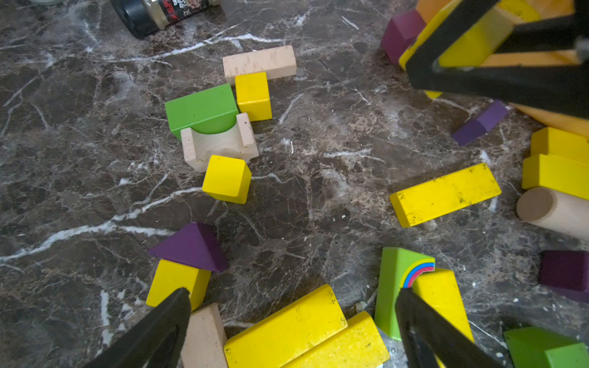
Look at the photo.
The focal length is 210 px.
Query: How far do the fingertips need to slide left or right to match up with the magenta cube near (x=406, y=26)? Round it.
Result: right by 5 inches
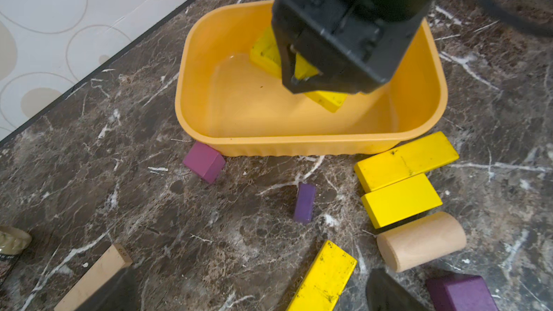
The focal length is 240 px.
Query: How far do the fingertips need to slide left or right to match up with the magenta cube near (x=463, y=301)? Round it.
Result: right by 6 inches
